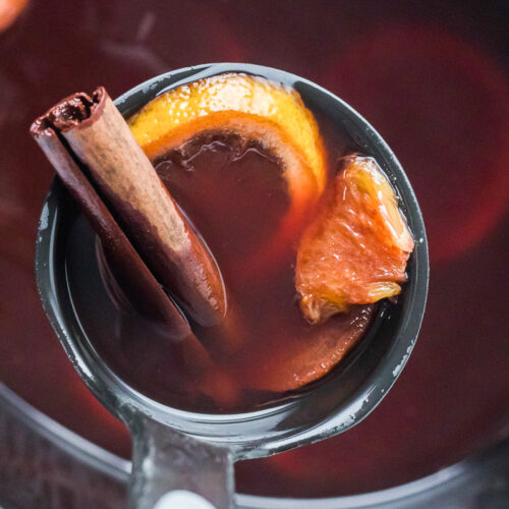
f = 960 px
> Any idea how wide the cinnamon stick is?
0.017 meters
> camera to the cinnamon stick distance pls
0.206 meters
